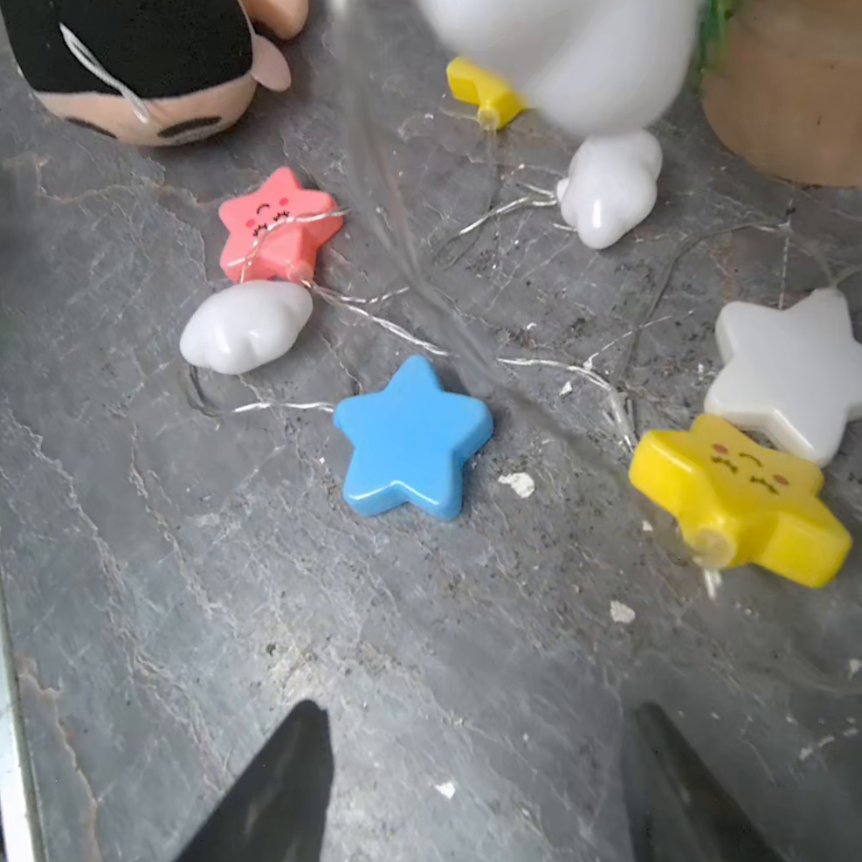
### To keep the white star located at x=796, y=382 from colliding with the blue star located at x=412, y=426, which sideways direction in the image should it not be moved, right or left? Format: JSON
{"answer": "left"}

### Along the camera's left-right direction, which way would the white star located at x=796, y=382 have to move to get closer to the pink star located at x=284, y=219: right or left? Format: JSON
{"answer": "left"}

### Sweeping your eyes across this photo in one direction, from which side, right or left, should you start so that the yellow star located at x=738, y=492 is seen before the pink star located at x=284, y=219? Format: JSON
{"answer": "right"}

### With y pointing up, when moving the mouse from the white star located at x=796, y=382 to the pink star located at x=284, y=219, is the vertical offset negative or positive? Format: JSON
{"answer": "positive"}

